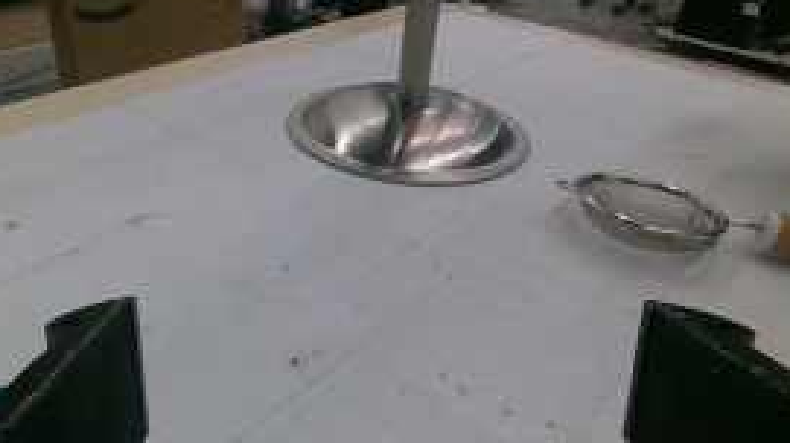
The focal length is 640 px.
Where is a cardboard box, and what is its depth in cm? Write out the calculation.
Location: (144, 7)
Edge pixels: (51, 18), (243, 18)
Apparent span = 243 − 51 = 192 px
True span ≈ 53.2 cm
Distance = focal length × true span / apparent span = 640 × 53.2 / 192 = 177.3 cm
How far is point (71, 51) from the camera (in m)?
1.702
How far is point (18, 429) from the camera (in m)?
0.067
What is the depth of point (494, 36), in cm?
57.6
